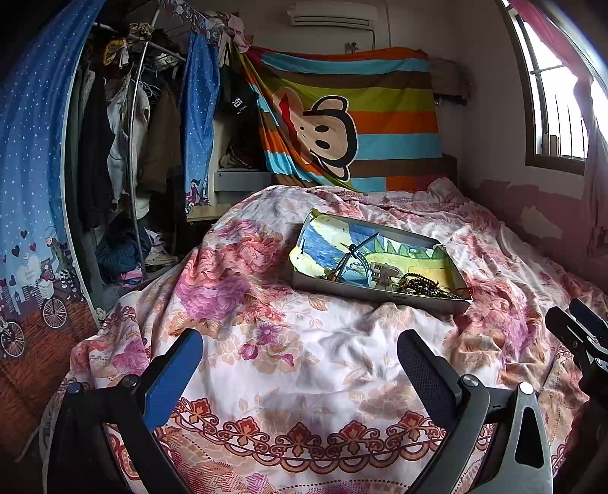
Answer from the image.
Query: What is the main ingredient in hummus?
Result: Chickpeas
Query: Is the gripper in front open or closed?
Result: The gripper in front is open.
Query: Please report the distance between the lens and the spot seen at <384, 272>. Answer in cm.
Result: Looks like 39.1 cm.
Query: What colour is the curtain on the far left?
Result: The curtain on the far left is mostly blue.
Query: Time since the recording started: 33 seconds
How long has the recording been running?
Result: The recording has been running for 33 seconds.
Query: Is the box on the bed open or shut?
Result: Open at the top
